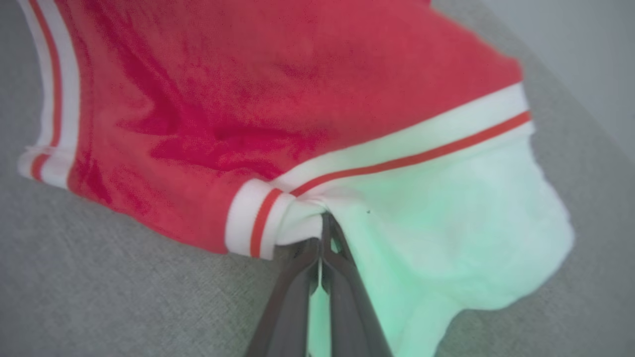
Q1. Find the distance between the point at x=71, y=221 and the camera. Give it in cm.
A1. About 11.3 cm

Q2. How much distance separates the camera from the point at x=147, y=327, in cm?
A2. About 11.1 cm

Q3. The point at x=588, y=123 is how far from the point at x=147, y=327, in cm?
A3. About 36.9 cm

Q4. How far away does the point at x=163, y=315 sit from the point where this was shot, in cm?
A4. About 11.3 cm

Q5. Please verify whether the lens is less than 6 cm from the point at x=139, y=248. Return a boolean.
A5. False

